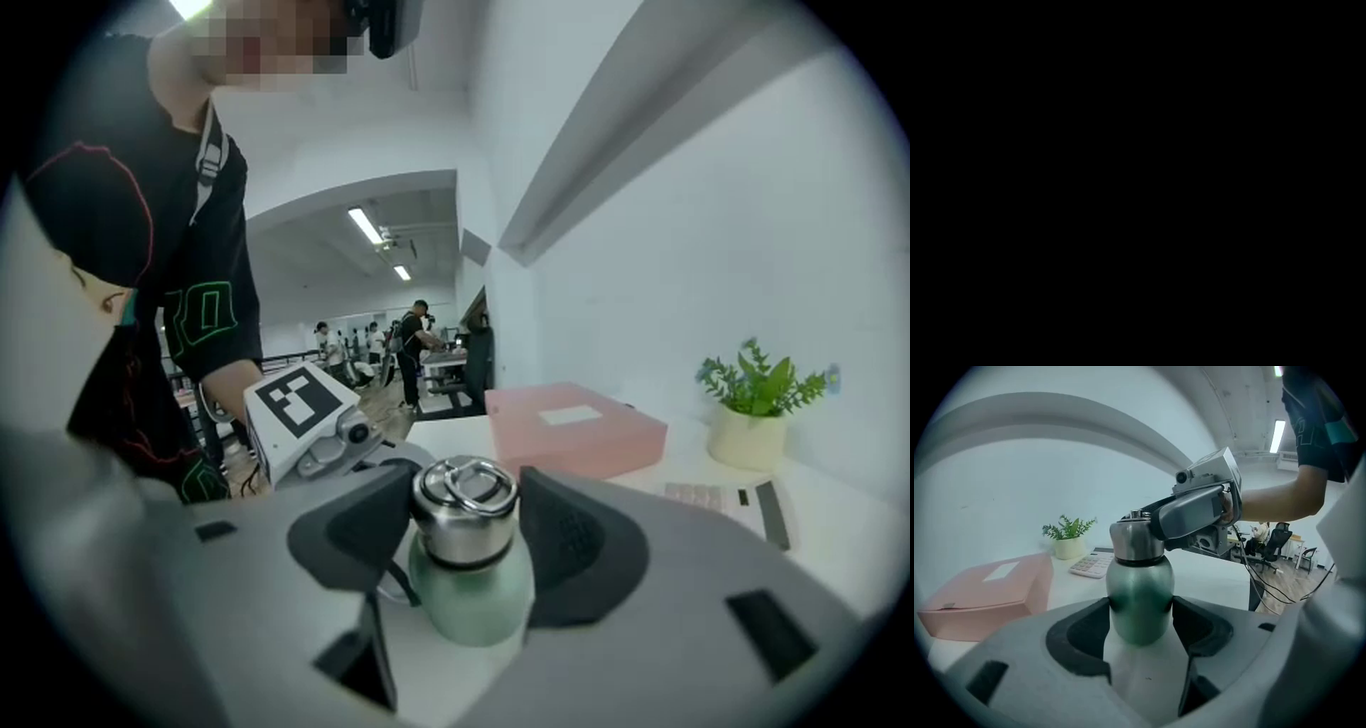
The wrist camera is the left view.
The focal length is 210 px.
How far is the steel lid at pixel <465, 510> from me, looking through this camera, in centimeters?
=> Around 8.1 centimeters
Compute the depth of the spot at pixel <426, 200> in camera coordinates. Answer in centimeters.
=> Around 268.4 centimeters
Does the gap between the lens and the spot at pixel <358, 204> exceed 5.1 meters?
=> No
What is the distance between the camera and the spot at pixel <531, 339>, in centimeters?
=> Around 121.1 centimeters
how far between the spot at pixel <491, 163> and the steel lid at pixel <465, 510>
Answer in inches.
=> Around 60.0 inches
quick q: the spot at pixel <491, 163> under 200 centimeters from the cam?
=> Yes
